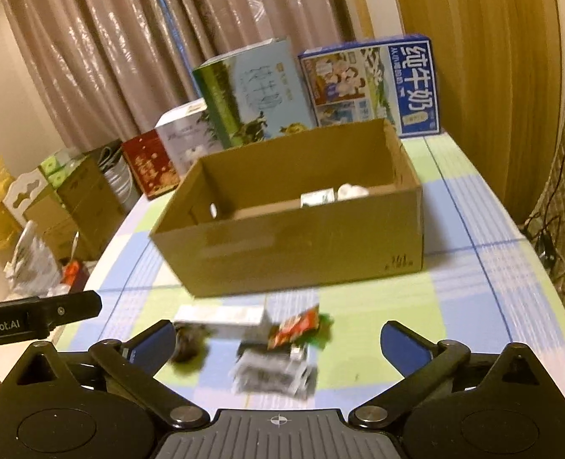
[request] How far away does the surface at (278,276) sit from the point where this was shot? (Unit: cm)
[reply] Roughly 40.8 centimetres.
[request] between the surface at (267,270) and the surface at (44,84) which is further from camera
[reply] The surface at (44,84) is further.
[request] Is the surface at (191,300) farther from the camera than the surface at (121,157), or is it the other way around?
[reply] That's the surface at (121,157).
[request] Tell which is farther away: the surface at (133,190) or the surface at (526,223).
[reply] The surface at (133,190) is more distant.
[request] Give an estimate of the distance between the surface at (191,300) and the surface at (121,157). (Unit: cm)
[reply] roughly 143.2 centimetres
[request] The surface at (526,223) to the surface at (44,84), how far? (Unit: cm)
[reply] Around 253.4 centimetres.
